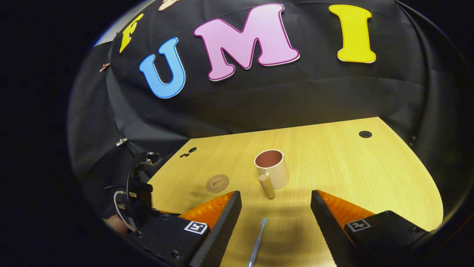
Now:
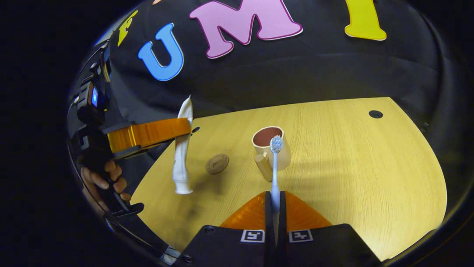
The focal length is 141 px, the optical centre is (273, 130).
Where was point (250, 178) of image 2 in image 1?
[251, 196]
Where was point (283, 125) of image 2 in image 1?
[280, 147]
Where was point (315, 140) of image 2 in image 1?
[310, 161]
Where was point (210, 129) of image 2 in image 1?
[208, 150]
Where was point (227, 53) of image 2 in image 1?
[228, 77]
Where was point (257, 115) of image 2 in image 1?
[253, 138]
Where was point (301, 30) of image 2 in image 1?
[298, 56]
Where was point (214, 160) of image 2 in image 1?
[214, 180]
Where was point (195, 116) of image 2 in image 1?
[192, 137]
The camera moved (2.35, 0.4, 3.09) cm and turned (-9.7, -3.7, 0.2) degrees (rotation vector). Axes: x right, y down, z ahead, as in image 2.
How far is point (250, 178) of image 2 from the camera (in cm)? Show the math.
Same point in image 1: (251, 196)
Lens distortion: too large to triangulate
Estimated depth ~ 33.1 cm
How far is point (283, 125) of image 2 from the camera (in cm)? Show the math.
Same point in image 1: (280, 147)
Lens distortion: small
Without the rotation = (280, 147) rotated by (9.7, 3.7, -0.2) degrees = (289, 123)
Disparity in x = 289 - 283 = 6 px, too small to triangulate
Estimated depth ~ 48.9 cm
